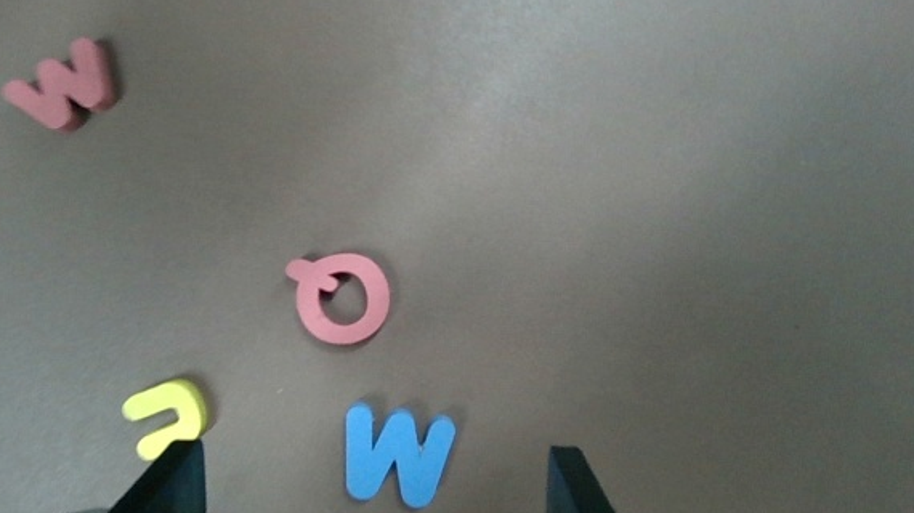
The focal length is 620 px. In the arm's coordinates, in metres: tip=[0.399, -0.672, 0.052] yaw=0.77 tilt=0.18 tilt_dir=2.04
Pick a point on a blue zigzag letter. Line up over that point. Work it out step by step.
Blue zigzag letter: pixel (369, 462)
Going straight down, the gripper lands at: (378, 436)
Gap right in the picture ≈ -0.003 m
Gap up in the picture ≈ -0.009 m
Picture right, in the arm's axes = (cos(yaw), sin(yaw)) = (cos(0.77), sin(0.77)) = (0.718, 0.696)
Picture up, in the arm's axes = (-sin(yaw), cos(yaw)) = (-0.696, 0.718)
Move = gap right × picture right + gap up × picture up = -0.003 × (0.718, 0.696) + (-0.009) × (-0.696, 0.718) = (0.004, -0.009) m
Goal = tip + move = (0.399, -0.672) + (0.004, -0.009) = (0.403, -0.681) m
Length of the move = √(0.004² + (-0.009)²) = 0.010 m
Lined up before moving (within 0.02 m)? 0.010 < 0.02, so yes
